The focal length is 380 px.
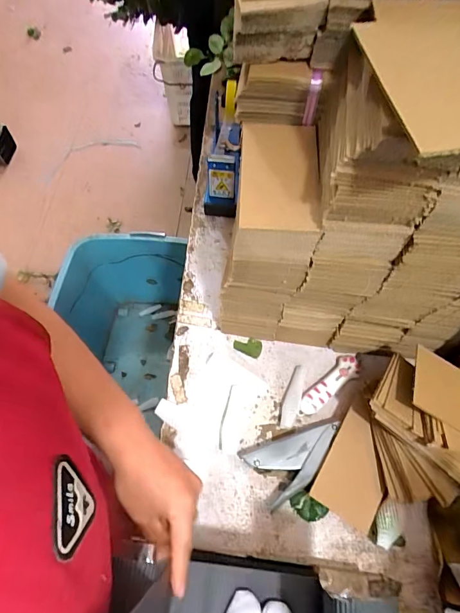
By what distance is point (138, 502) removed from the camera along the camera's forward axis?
343 millimetres

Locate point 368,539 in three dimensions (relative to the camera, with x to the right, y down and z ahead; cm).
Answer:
(16.5, 27.8, 45.0)

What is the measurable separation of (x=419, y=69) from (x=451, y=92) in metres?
0.076

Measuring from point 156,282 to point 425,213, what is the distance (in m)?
1.233

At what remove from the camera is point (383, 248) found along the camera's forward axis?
36.9cm

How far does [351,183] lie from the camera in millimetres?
312

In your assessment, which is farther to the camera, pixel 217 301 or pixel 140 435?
pixel 217 301

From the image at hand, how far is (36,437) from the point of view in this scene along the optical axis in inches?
7.21

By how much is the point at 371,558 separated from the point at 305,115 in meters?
0.512

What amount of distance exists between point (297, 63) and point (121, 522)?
489mm

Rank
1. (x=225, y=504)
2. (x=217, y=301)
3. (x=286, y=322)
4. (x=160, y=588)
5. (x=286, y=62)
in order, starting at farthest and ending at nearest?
(x=217, y=301) → (x=286, y=322) → (x=225, y=504) → (x=286, y=62) → (x=160, y=588)

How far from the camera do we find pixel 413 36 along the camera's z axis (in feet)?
1.138

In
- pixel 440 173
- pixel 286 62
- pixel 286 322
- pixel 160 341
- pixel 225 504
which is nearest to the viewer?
pixel 440 173

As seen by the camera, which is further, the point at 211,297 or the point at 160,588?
the point at 211,297

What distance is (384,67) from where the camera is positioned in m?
0.378

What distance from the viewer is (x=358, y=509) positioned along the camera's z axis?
1.524 feet

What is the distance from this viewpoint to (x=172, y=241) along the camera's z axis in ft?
4.187

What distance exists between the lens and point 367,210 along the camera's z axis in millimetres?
329

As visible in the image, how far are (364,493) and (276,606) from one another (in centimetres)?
18.8

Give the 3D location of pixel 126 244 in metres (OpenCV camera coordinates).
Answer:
(-0.359, -0.215, 1.306)

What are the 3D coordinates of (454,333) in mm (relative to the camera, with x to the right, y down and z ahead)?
(283, 34, 475)

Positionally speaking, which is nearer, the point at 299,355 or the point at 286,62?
the point at 286,62

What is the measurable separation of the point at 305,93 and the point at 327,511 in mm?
482
